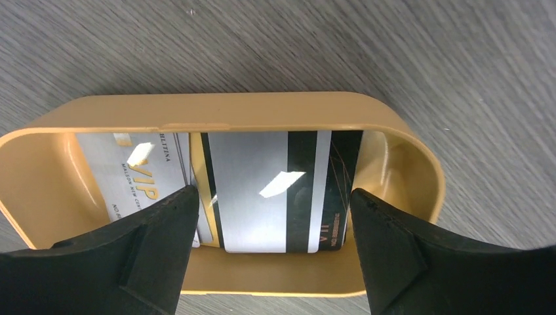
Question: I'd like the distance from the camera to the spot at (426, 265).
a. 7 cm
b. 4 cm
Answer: a

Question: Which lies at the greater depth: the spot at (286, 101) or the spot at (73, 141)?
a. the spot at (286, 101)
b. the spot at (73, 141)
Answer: b

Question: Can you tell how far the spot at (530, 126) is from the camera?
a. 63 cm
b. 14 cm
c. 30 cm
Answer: b

